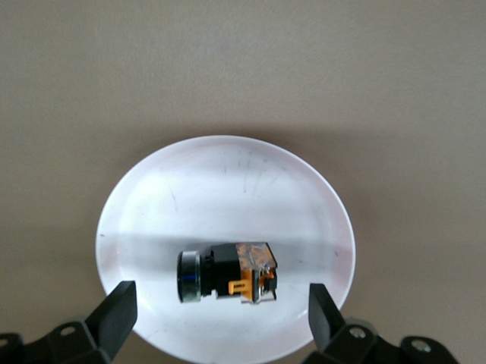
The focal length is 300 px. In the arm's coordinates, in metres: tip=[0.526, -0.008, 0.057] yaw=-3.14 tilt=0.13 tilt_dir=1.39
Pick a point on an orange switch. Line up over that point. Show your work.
Orange switch: at (227, 274)
Going straight down, the gripper lands at: (229, 258)
Offset right in the picture: about -0.001 m
Offset up in the picture: about -0.008 m
Picture right, in the arm's axes = (cos(yaw), sin(yaw)) = (cos(-3.14), sin(-3.14)) = (-1.000, -0.002)
Picture up, in the arm's axes = (-sin(yaw), cos(yaw)) = (0.002, -1.000)
Move = offset right * picture right + offset up * picture up = -0.001 * (-1.000, -0.002) + (-0.008) * (0.002, -1.000) = (0.001, 0.008) m
New position = tip + move = (0.526, -0.008) + (0.001, 0.008) = (0.527, 0.000) m
Length of the move = sqrt(0.001^2 + 0.008^2) = 0.008 m
Lined up before moving (within 0.02 m)? 0.008 < 0.02, so yes
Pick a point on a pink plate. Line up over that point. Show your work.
Pink plate: at (228, 205)
Going straight down, the gripper lands at: (229, 258)
Offset right in the picture: about -0.001 m
Offset up in the picture: about 0.031 m
Picture right, in the arm's axes = (cos(yaw), sin(yaw)) = (cos(-3.14), sin(-3.14)) = (-1.000, -0.002)
Picture up, in the arm's axes = (-sin(yaw), cos(yaw)) = (0.002, -1.000)
Move = offset right * picture right + offset up * picture up = -0.001 * (-1.000, -0.002) + 0.031 * (0.002, -1.000) = (0.001, -0.031) m
New position = tip + move = (0.526, -0.008) + (0.001, -0.031) = (0.527, -0.039) m
Length of the move = sqrt(0.001^2 + (-0.031)^2) = 0.031 m
Lined up before moving (within 0.02 m)? 0.031 >= 0.02, so no
